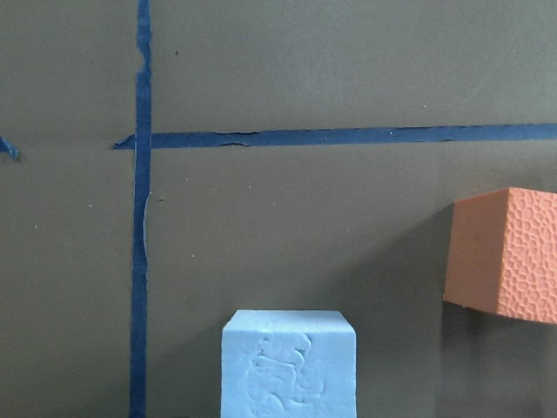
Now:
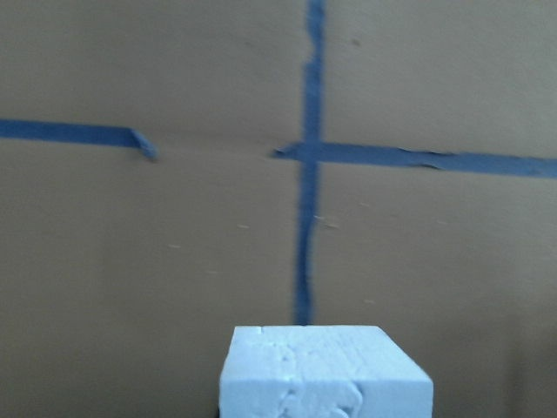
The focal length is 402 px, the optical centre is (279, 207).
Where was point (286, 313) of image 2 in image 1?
[127, 272]
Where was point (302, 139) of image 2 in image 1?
[136, 133]
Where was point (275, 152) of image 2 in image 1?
[115, 145]
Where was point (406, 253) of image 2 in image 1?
[223, 215]
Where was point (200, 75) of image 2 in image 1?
[54, 89]
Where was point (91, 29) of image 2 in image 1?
out of view
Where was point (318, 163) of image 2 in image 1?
[150, 150]
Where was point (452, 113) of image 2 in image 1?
[255, 101]
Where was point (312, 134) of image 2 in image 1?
[144, 127]
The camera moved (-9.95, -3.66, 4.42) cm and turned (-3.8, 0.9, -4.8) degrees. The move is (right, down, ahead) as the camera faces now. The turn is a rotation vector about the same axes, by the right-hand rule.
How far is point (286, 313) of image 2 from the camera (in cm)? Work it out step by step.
Match in image 1: (127, 272)
Lens distortion: small
Without the rotation = (127, 272) rotated by (3.8, -0.9, 4.8) degrees = (117, 232)
Parallax in x = 117 - 286 = -169 px
Pixels from centre = 117 - 279 = -162 px
Depth = (focal length · move right - pixels from centre · move ahead) / parallax = (402 · (-9.95) - (-162) · 4.42) / (-169) = (-3999.9 - (-716.04)) / (-169) = -3283.86 / (-169) = 19.4 cm
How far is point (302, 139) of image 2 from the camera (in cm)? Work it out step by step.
Match in image 1: (136, 133)
Lens distortion: small
Without the rotation = (136, 133) rotated by (3.8, -0.9, 4.8) degrees = (135, 92)
Parallax in x = 135 - 302 = -167 px
Pixels from centre = 135 - 279 = -144 px
Depth = (focal length · move right - pixels from centre · move ahead) / parallax = (402 · (-9.95) - (-144) · 4.42) / (-167) = (-3999.9 - (-636.48)) / (-167) = -3363.42 / (-167) = 20.1 cm
